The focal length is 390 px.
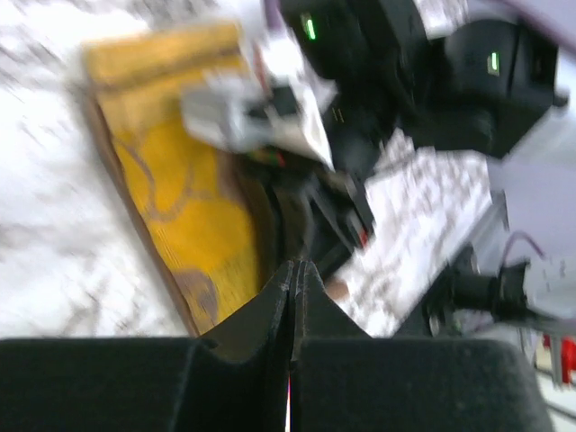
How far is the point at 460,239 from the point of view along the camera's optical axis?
0.632 m

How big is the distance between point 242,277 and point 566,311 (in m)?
0.417

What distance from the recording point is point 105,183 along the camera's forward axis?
0.229 m

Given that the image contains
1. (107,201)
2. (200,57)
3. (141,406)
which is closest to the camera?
(141,406)

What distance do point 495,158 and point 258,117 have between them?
0.164 m

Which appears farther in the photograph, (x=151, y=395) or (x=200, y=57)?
(x=200, y=57)

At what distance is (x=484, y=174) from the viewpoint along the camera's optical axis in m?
0.724

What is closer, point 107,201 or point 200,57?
point 107,201

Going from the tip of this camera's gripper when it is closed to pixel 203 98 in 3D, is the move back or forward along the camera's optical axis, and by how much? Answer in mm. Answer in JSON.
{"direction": "forward", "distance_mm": 44}

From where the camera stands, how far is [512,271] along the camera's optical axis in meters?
0.514

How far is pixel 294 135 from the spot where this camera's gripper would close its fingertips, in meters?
0.083

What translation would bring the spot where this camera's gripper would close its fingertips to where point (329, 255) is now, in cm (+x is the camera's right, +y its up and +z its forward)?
(2.7, -0.7, 12.6)

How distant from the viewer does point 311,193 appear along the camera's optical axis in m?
0.223

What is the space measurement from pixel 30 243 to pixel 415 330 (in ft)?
1.487

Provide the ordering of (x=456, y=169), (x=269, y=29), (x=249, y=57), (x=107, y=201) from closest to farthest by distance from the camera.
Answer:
1. (x=107, y=201)
2. (x=249, y=57)
3. (x=269, y=29)
4. (x=456, y=169)

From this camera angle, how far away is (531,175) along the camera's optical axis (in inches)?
28.68

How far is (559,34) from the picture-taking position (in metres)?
0.224

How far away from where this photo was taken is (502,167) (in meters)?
0.760

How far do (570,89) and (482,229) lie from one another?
54.7 cm

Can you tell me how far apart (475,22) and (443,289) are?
41.7 cm

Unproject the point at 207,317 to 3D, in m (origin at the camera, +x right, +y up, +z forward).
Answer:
(-0.051, -0.065, 0.254)

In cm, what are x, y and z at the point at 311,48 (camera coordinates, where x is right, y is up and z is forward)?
(1.5, 10.1, 23.6)

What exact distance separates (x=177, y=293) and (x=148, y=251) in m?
0.035

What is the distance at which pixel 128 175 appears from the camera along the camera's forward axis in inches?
8.66

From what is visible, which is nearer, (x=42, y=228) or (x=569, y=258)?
(x=42, y=228)

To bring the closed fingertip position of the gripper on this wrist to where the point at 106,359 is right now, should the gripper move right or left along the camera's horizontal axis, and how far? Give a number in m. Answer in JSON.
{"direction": "left", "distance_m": 0.018}

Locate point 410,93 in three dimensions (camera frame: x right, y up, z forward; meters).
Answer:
(0.077, 0.076, 0.238)
